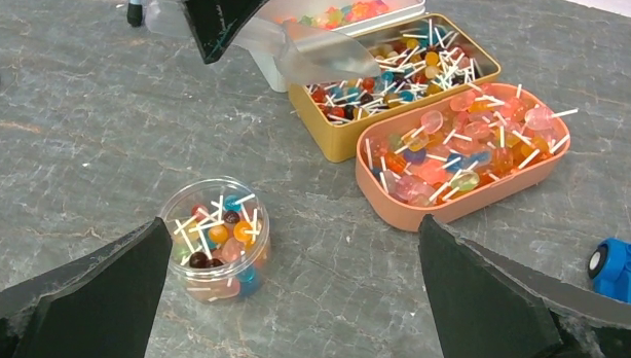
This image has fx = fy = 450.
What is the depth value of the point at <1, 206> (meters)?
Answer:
I'd say 0.400m.
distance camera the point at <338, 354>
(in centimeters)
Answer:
32.3cm from the camera.
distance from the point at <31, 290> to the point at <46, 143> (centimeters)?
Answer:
~43.2cm
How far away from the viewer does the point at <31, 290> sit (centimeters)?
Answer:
Somewhere near 8.4cm.
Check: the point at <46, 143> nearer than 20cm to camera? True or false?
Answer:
False.
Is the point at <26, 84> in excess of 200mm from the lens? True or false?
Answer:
True.
